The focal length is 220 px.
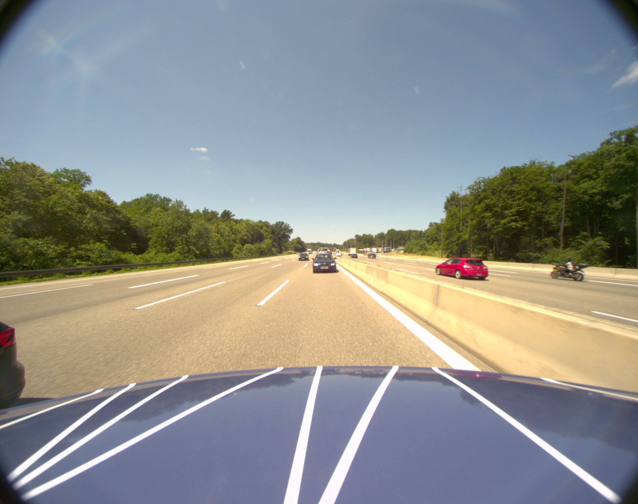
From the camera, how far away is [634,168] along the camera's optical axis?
106 feet

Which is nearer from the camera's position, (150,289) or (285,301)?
(285,301)

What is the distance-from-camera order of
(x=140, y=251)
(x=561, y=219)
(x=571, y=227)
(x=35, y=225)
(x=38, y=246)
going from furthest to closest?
(x=571, y=227) > (x=561, y=219) > (x=140, y=251) > (x=35, y=225) > (x=38, y=246)

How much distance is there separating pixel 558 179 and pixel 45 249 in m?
88.0

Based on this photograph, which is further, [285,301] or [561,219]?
[561,219]

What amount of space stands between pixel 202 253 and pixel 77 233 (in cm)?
2118

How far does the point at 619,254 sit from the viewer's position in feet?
174

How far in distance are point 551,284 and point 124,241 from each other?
61923mm

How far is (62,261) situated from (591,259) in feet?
240

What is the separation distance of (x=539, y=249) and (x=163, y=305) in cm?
7512

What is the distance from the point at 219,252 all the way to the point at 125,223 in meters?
17.7

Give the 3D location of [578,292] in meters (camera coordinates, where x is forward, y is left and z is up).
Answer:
(11.44, -13.19, -1.94)

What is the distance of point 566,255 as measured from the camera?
42.9m

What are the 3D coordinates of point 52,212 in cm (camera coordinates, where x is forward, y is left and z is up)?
(2275, 2722, 420)

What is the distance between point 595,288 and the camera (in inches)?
512

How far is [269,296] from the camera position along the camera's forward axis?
8661 millimetres

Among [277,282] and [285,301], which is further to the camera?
[277,282]

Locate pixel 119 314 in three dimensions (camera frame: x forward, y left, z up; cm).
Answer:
(656, 589, -174)

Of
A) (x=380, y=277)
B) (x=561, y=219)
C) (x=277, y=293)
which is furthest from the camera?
(x=561, y=219)

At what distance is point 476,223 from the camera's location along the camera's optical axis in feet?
219

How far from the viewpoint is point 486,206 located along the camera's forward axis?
2502 inches

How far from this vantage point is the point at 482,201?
205ft

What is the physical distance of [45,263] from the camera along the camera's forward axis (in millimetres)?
19710
